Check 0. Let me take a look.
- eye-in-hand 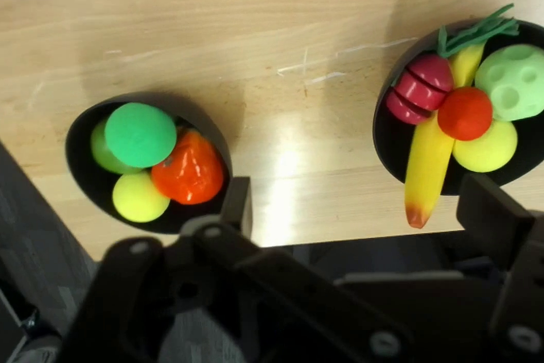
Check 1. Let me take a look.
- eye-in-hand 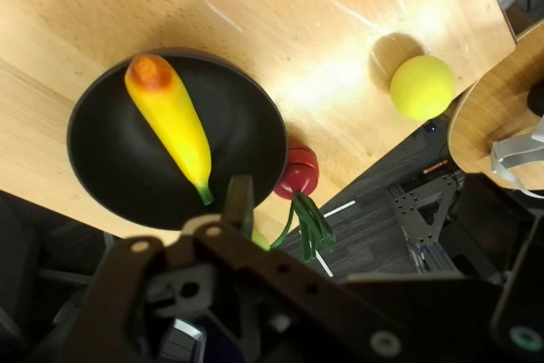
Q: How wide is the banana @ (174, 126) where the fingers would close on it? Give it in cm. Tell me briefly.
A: 3.4cm
